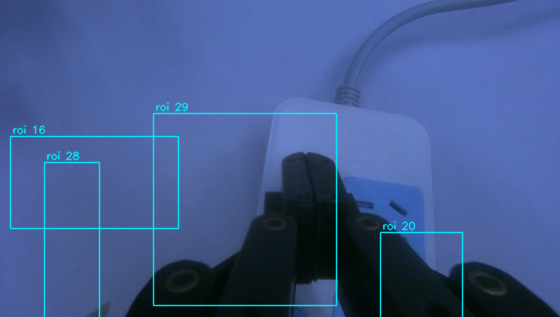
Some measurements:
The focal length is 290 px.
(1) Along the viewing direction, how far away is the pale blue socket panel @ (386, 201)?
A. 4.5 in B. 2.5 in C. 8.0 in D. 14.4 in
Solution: A.
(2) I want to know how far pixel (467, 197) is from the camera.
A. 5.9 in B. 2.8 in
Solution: A.
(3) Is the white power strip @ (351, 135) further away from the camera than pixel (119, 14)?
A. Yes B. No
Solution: B.
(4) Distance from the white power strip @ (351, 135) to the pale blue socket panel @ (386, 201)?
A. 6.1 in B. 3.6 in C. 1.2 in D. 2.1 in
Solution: C.
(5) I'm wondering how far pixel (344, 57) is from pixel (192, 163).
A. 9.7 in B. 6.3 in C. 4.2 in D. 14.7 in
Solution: C.
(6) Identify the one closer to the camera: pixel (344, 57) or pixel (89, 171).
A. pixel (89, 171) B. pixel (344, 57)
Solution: A.
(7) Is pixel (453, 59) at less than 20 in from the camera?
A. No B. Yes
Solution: B.
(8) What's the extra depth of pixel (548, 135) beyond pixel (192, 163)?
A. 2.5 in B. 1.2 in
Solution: B.
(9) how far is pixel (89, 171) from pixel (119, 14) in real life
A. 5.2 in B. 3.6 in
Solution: B.
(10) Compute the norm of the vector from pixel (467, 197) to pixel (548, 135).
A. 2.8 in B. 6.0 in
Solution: A.
